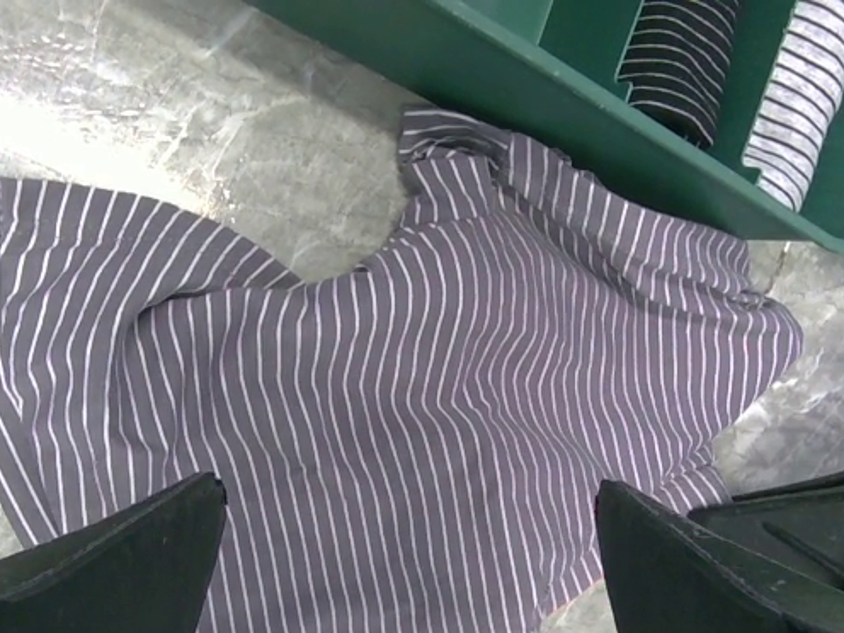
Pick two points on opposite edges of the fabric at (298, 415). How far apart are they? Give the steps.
Physical size ~ 29.6 cm
Edge pixels: (9, 517), (747, 259)
Size in pixels = sqrt((747 - 9)**2 + (517 - 259)**2) = 782 px
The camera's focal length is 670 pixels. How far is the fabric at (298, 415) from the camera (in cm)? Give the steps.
Distance = focal length * physical size / size in pixels = 670 * 29.6 / 782 = 25.4 cm
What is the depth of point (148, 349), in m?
0.228
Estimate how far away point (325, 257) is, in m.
0.249
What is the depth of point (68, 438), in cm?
22.6
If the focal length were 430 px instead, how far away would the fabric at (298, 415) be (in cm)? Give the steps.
Distance = focal length * physical size / size in pixels = 430 * 29.6 / 782 = 16.3 cm
